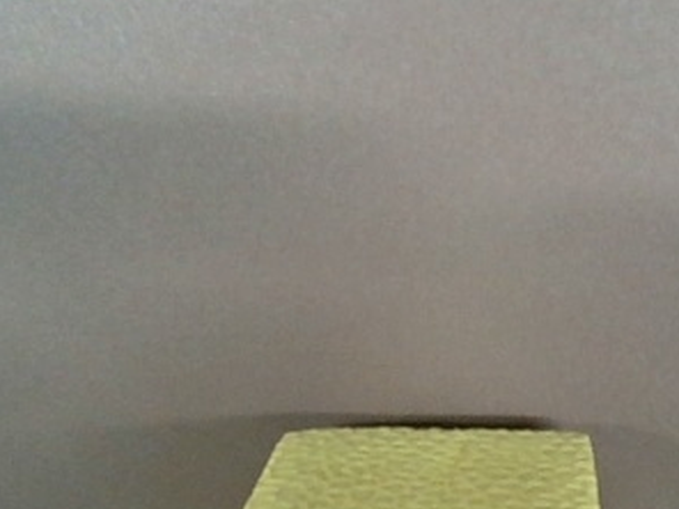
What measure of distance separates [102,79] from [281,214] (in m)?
0.042

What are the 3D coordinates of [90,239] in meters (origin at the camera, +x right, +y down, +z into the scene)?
(-0.048, -0.003, 0.186)

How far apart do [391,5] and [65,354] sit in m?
0.096

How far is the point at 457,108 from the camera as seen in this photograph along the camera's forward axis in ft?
0.550

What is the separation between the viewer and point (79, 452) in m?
0.195

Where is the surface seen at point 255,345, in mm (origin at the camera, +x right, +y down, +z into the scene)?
(-16, 18, 184)

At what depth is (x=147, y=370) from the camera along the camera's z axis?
0.620ft

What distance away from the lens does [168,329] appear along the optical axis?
0.612ft

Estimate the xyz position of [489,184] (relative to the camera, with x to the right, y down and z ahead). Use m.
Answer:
(0.029, -0.013, 0.169)

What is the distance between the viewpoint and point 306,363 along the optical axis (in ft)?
0.600

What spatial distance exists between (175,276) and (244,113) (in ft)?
0.117

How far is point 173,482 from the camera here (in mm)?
193

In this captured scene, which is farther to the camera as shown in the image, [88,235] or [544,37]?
[88,235]

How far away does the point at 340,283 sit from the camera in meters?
0.178

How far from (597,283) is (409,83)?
53 mm

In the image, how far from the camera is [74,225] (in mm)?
186

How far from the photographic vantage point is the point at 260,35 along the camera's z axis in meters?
0.172

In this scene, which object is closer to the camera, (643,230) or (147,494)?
(643,230)

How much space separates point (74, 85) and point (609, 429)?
0.409ft

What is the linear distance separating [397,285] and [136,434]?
0.064m

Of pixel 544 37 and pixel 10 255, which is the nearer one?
pixel 544 37
